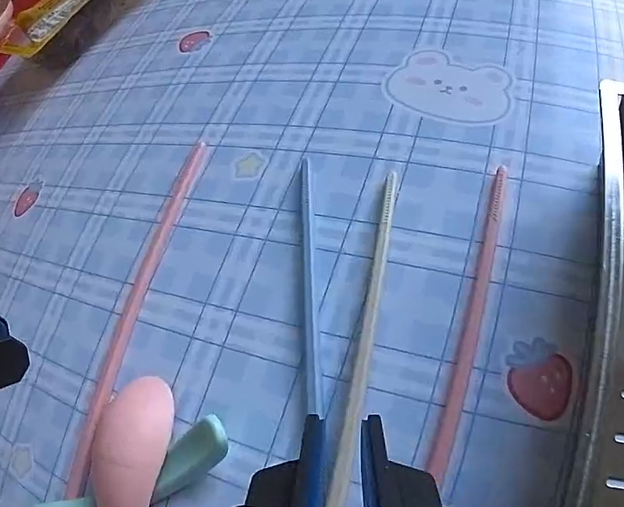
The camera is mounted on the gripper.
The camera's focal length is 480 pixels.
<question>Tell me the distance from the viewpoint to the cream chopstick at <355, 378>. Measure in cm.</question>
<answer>~17 centimeters</answer>
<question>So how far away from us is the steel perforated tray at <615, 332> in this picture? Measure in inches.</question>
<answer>~5 inches</answer>
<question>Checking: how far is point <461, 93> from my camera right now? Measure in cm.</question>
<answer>~22 centimeters</answer>
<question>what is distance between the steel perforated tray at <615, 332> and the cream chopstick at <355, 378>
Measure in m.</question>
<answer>~0.09 meters</answer>
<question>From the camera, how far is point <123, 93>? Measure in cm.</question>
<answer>~31 centimeters</answer>
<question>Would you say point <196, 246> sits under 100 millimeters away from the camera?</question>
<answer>no</answer>
